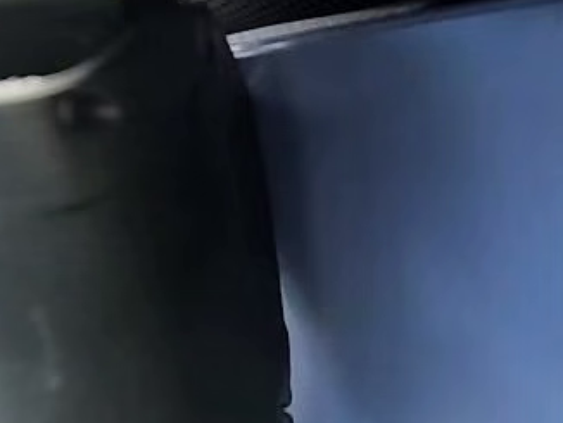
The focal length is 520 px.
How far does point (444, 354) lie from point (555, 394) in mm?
16

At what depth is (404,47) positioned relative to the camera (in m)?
0.060

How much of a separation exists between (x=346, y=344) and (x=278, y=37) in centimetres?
4.9

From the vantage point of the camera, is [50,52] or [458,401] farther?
[458,401]

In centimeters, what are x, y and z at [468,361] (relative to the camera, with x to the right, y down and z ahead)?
(2.6, 2.2, 7.2)

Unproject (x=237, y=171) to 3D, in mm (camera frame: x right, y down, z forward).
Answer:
(-5, -5, 69)

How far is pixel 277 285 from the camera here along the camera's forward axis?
8.2cm

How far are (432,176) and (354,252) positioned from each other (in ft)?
0.063

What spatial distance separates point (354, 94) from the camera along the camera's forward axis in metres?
0.067

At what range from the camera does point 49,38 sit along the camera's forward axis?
0.054m

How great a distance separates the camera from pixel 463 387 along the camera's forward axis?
0.245ft

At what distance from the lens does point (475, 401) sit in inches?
2.93

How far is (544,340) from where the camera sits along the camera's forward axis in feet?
0.207

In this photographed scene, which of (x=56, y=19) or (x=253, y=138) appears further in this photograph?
(x=253, y=138)

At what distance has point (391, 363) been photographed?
0.268 ft

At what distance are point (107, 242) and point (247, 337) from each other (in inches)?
0.96

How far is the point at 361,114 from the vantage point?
6.7 cm

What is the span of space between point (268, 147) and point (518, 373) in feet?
0.159

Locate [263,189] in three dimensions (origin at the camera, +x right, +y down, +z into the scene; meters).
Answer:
(-0.003, -0.003, 0.080)

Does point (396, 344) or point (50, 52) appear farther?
point (396, 344)
